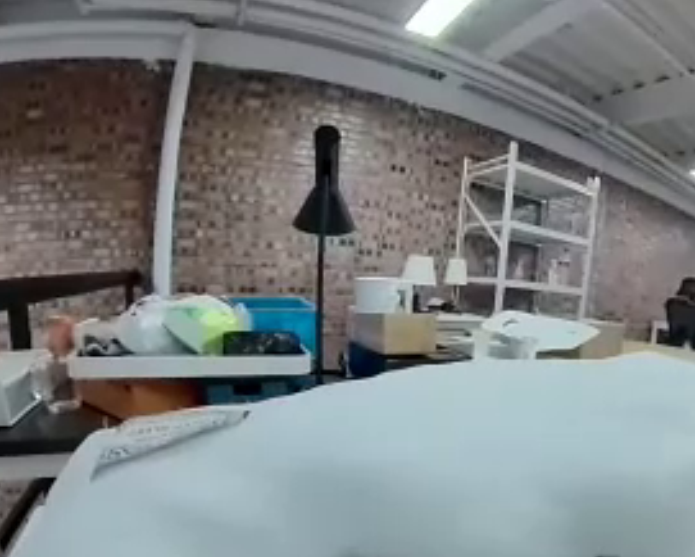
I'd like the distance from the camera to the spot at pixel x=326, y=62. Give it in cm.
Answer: 289.9cm.
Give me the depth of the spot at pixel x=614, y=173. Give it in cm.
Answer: 360.7cm.
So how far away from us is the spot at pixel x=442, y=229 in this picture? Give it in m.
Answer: 3.167m.
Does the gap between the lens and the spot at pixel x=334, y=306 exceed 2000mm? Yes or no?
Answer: Yes.
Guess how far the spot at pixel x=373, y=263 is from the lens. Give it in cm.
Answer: 303.0cm.
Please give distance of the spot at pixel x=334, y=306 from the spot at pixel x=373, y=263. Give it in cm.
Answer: 44.0cm.
